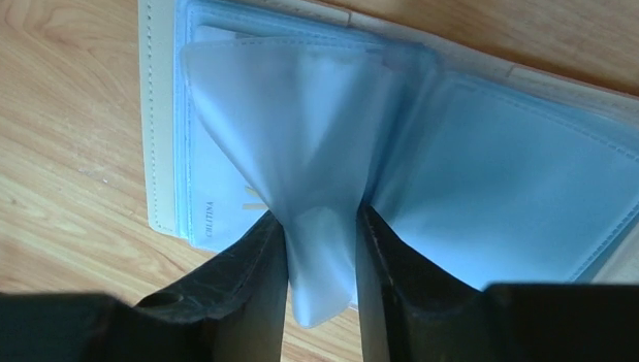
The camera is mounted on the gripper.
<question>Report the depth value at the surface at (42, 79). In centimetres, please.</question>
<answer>Its depth is about 15.4 cm.</answer>
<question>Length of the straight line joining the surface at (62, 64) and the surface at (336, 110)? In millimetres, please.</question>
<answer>98 mm or so.</answer>
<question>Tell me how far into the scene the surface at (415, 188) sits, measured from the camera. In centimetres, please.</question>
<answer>It's roughly 13.7 cm from the lens.</answer>
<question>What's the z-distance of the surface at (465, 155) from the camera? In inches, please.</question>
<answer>Looks like 5.0 in.</answer>
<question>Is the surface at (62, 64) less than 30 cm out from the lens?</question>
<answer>yes</answer>
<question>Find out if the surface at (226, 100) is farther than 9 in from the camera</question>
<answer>no</answer>
